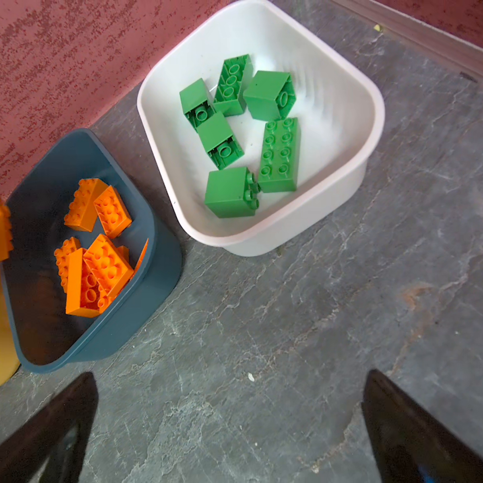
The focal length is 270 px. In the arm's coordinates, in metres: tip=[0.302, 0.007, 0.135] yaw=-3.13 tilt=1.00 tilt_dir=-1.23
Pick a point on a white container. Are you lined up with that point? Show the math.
White container: pixel (339, 104)
Spot straight below the gripper: (300, 382)
Offset right in the image ≈ 0.064 m
Offset up in the image ≈ 0.195 m
Image right, in the arm's axes = (cos(yaw), sin(yaw)) = (cos(-3.13), sin(-3.13)) = (-1.000, -0.012)
Image up, in the arm's axes = (-sin(yaw), cos(yaw)) = (0.012, -1.000)
Move = offset right · image right + offset up · image up = 0.064 · (-1.000, -0.012) + 0.195 · (0.012, -1.000) = (-0.062, -0.196) m
Target = tip + move = (0.302, 0.007) + (-0.062, -0.196) = (0.240, -0.189) m
Distance to move = √((-0.062)² + (-0.196)²) = 0.206 m
Lined up (within 0.02 m)? 0.206 ≥ 0.02, so no
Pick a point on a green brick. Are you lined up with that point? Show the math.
Green brick: pixel (232, 186)
Spot straight below the gripper: (300, 382)
Offset right in the image ≈ -0.034 m
Offset up in the image ≈ 0.144 m
Image right, in the arm's axes = (cos(yaw), sin(yaw)) = (cos(-3.13), sin(-3.13)) = (-1.000, -0.012)
Image up, in the arm's axes = (-sin(yaw), cos(yaw)) = (0.012, -1.000)
Move = offset right · image right + offset up · image up = -0.034 · (-1.000, -0.012) + 0.144 · (0.012, -1.000) = (0.036, -0.144) m
Target = tip + move = (0.302, 0.007) + (0.036, -0.144) = (0.338, -0.137) m
Distance to move = √(0.036² + (-0.144)²) = 0.148 m
Lined up (within 0.02 m)? 0.148 ≥ 0.02, so no
